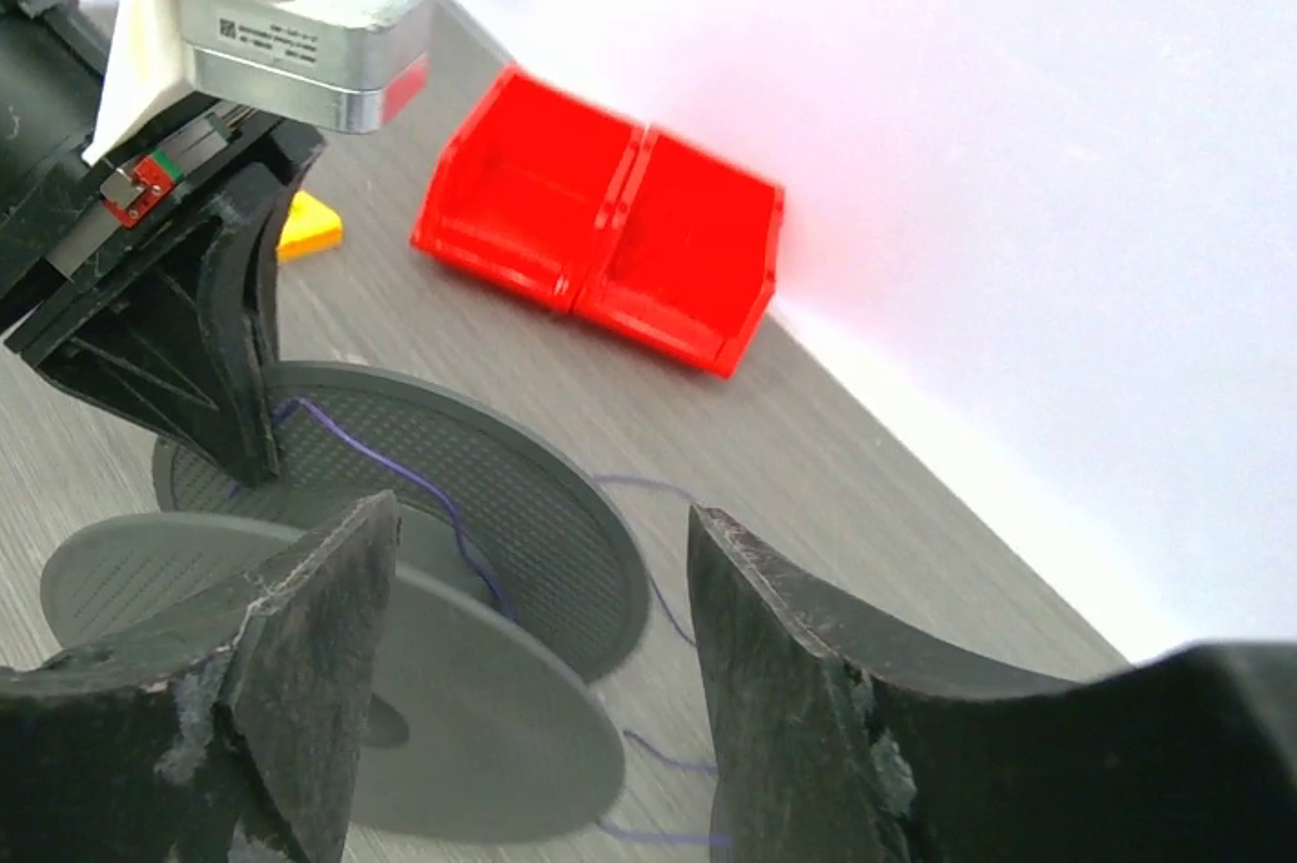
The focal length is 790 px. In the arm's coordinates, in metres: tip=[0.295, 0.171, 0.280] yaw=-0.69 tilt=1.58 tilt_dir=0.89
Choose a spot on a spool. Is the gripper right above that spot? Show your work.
Spool: at (509, 720)
Where the gripper would land: (400, 791)
Error right in the picture ≈ 0.024 m
Error up in the picture ≈ 0.004 m
Picture right, in the arm's axes = (cos(yaw), sin(yaw)) = (cos(-0.69), sin(-0.69)) = (0.771, -0.637)
Picture up, in the arm's axes = (-sin(yaw), cos(yaw)) = (0.637, 0.771)
Move = error right × picture right + error up × picture up = 0.024 × (0.771, -0.637) + 0.004 × (0.637, 0.771) = (0.021, -0.012) m
Goal = tip + move = (0.295, 0.171) + (0.021, -0.012) = (0.316, 0.159) m
Length of the move = √(0.021² + (-0.012)²) = 0.024 m
Lined up (within 0.02 m)? 0.024 ≥ 0.02, so no
